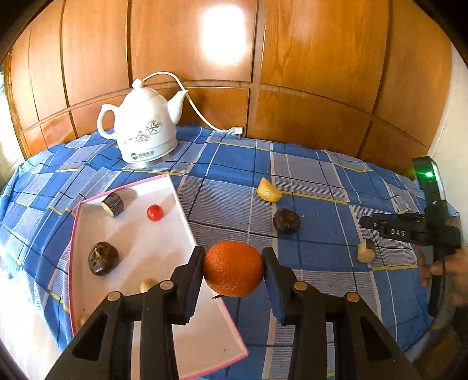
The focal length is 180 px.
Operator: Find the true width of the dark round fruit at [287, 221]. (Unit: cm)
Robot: 4.4 centimetres.
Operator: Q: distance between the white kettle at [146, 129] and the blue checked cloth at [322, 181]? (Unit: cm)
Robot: 39.7 centimetres.
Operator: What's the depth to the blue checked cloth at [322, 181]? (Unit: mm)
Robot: 371 millimetres.
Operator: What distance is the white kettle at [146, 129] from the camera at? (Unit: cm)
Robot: 31.5 centimetres.
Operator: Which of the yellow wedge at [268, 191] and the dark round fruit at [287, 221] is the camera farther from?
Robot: The yellow wedge.
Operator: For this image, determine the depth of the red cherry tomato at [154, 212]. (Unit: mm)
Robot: 248 millimetres.
